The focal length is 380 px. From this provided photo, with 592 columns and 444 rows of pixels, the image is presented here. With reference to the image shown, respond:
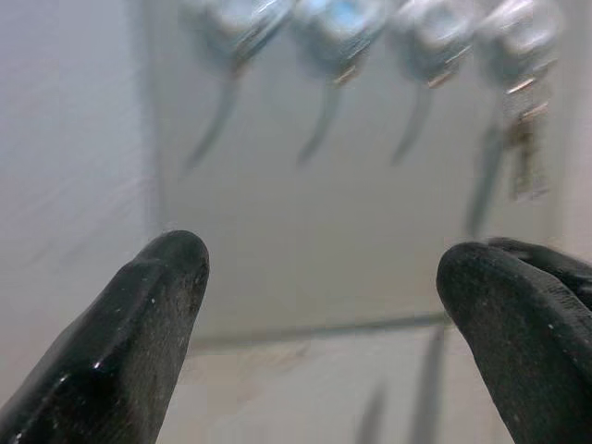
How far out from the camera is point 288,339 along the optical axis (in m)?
0.253

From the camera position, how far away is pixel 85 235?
0.683 ft

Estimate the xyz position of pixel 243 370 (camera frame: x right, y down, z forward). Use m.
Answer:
(-0.037, 0.100, 0.251)

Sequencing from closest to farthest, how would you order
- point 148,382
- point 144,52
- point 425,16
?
point 148,382 < point 144,52 < point 425,16

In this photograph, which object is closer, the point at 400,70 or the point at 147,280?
the point at 147,280

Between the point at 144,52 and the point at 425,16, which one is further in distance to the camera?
the point at 425,16

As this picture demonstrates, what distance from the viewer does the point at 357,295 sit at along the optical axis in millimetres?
258

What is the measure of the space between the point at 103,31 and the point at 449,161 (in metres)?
0.218

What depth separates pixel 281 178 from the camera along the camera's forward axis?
0.228 meters

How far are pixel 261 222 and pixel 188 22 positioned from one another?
11.5cm

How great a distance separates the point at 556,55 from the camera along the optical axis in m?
0.258

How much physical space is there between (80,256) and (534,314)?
218 mm

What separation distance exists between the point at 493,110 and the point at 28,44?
0.899 feet

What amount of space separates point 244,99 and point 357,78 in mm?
70

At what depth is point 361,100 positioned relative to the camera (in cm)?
23.0

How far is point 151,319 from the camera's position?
0.065 metres

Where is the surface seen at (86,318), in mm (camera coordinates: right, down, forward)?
(-36, 16, 62)

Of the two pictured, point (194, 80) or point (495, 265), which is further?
point (194, 80)

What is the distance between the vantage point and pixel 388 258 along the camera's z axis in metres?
0.258

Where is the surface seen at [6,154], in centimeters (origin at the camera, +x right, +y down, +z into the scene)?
(-15.0, -3.4, 19.1)

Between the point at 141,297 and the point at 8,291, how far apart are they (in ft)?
0.631

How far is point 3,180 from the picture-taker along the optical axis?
19.3 cm

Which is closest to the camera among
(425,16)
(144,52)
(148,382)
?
(148,382)
